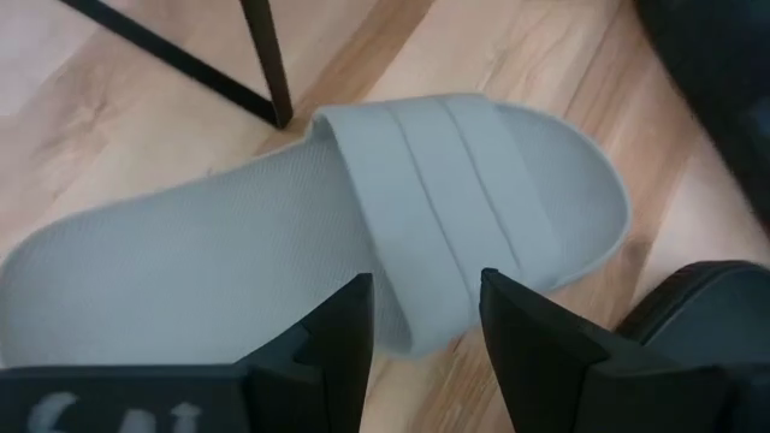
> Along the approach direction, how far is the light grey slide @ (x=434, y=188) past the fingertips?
Roughly 4.4 cm
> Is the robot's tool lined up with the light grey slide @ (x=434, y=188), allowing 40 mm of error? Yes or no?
Yes
